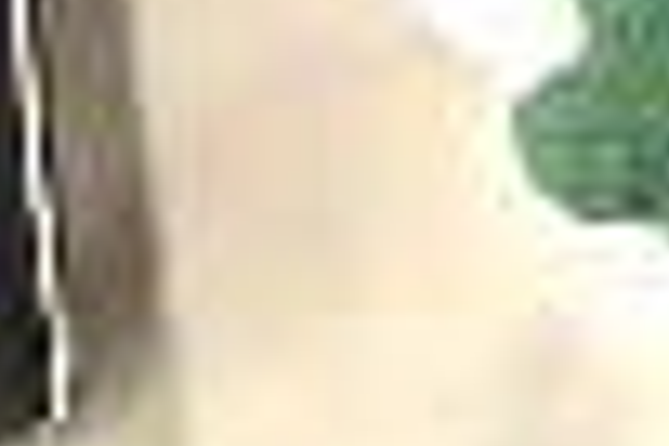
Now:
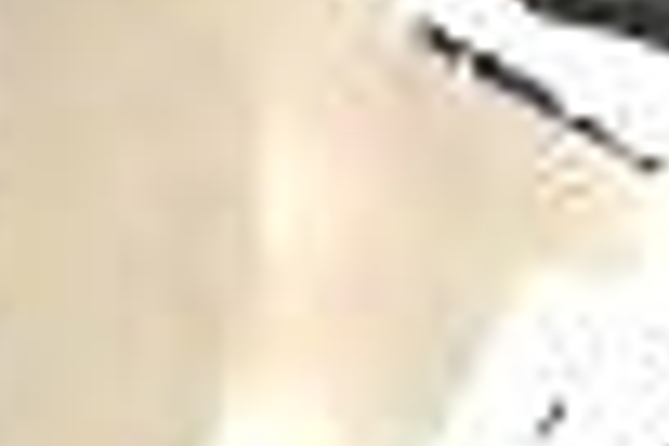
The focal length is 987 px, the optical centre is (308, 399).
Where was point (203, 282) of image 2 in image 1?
[323, 217]
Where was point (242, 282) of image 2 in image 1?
[342, 212]
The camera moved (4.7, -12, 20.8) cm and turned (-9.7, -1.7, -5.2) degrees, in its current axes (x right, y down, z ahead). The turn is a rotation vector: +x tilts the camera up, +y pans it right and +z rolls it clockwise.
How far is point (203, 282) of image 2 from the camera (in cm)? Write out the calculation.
Match in image 1: (323, 217)
Lens distortion: small
With the camera's turn undone = (323, 217) rotated by (9.7, 1.7, 5.2) degrees = (379, 40)
Shift in y = 40 - 282 = -242 px
Pixels from centre = 40 - 399 = -359 px
Depth = (focal length * move down - pixels from centre * move ahead) / shift = (987 * (-12) - (-359) * 20.8) / (-242) = (-11844 - (-7467.2)) / (-242) = -4376.8 / (-242) = 18.1 cm
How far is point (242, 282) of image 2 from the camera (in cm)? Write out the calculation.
Match in image 1: (342, 212)
Lens distortion: small
With the camera's turn undone = (342, 212) rotated by (9.7, 1.7, 5.2) degrees = (399, 37)
Shift in y = 37 - 282 = -245 px
Pixels from centre = 37 - 399 = -362 px
Depth = (focal length * move down - pixels from centre * move ahead) / shift = (987 * (-12) - (-362) * 20.8) / (-245) = (-11844 - (-7529.6)) / (-245) = -4314.4 / (-245) = 17.6 cm
